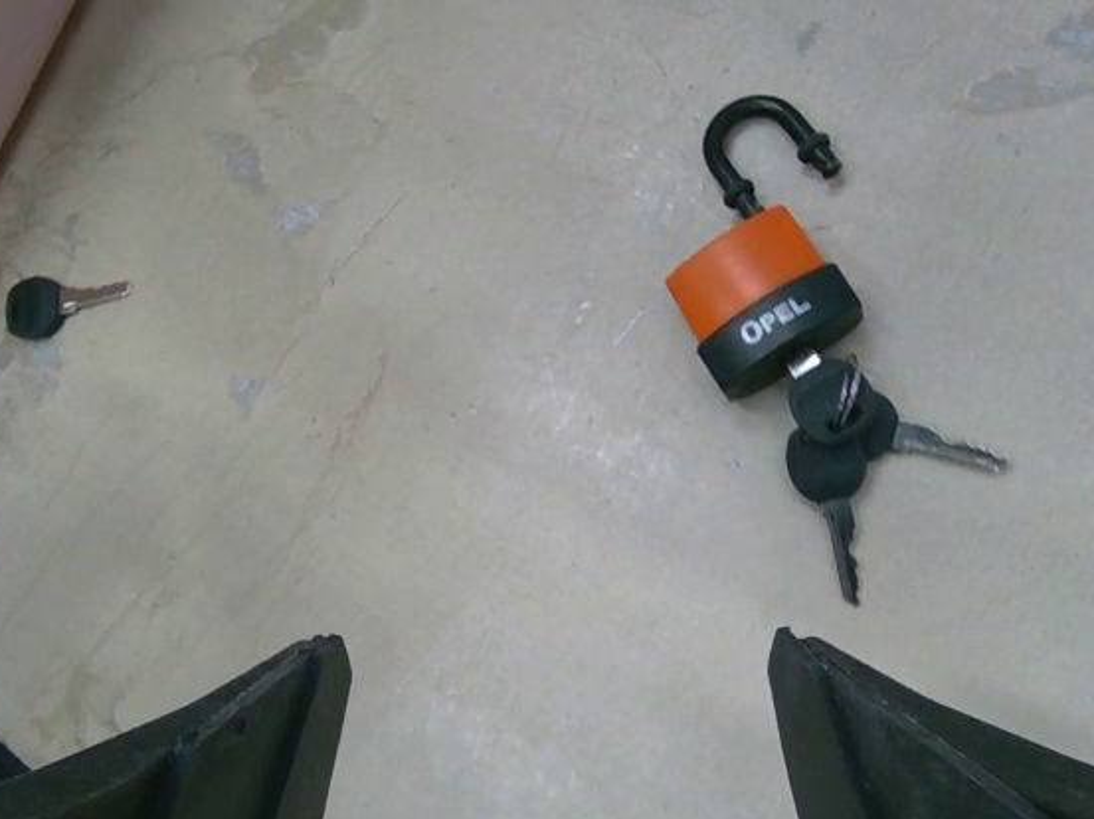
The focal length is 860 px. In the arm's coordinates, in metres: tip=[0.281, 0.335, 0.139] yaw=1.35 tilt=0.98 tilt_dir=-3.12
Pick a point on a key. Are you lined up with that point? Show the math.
Key: at (46, 301)
Going straight down, the gripper lands at: (701, 620)
Error right in the image ≈ -0.273 m
Error up in the image ≈ 0.131 m
Image right, in the arm's axes = (cos(yaw), sin(yaw)) = (cos(1.35), sin(1.35)) = (0.219, 0.976)
Image up, in the arm's axes = (-sin(yaw), cos(yaw)) = (-0.976, 0.219)
Move = error right × image right + error up × image up = -0.273 × (0.219, 0.976) + 0.131 × (-0.976, 0.219) = (-0.188, -0.238) m
Target = tip + move = (0.281, 0.335) + (-0.188, -0.238) = (0.093, 0.097) m
Distance to move = √((-0.188)² + (-0.238)²) = 0.303 m
Lined up (within 0.02 m)? 0.303 ≥ 0.02, so no
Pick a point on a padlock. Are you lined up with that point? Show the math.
Padlock: at (768, 301)
Going straight down, the gripper lands at: (701, 620)
Error right in the image ≈ 0.027 m
Error up in the image ≈ 0.090 m
Image right, in the arm's axes = (cos(yaw), sin(yaw)) = (cos(1.35), sin(1.35)) = (0.219, 0.976)
Image up, in the arm's axes = (-sin(yaw), cos(yaw)) = (-0.976, 0.219)
Move = error right × image right + error up × image up = 0.027 × (0.219, 0.976) + 0.090 × (-0.976, 0.219) = (-0.082, 0.046) m
Target = tip + move = (0.281, 0.335) + (-0.082, 0.046) = (0.199, 0.381) m
Distance to move = √((-0.082)² + 0.046²) = 0.094 m
Lined up (within 0.02 m)? 0.094 ≥ 0.02, so no
